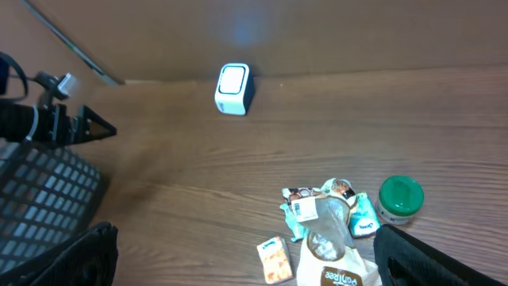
the green cap left/right of gripper = right
the green cap along-axis offset from the gripper tips = 28.8 cm
